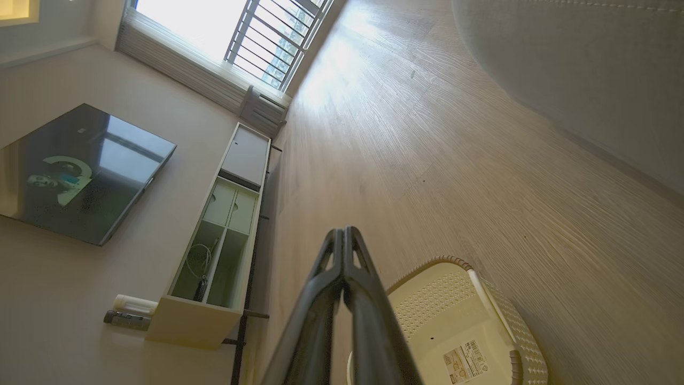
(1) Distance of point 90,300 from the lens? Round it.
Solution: 1.3 m
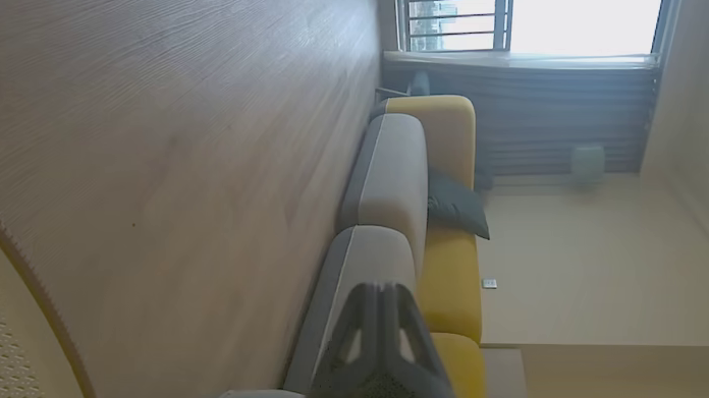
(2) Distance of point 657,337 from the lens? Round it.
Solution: 2.5 m
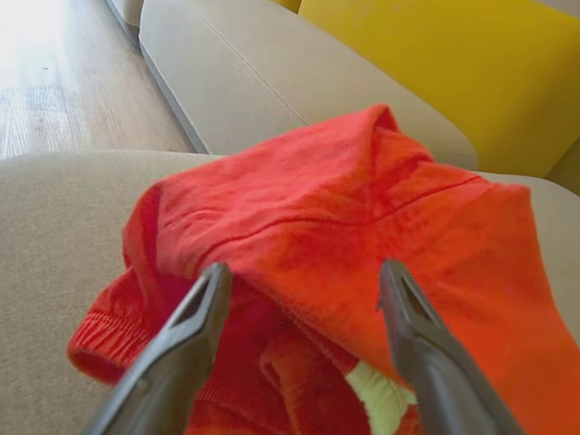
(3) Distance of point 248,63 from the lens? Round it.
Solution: 0.8 m
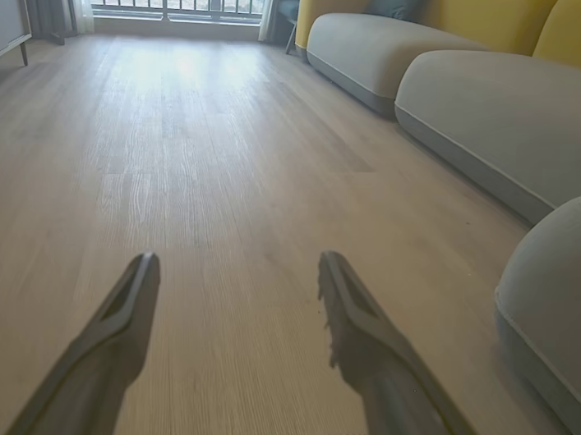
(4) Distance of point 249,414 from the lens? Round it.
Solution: 0.6 m
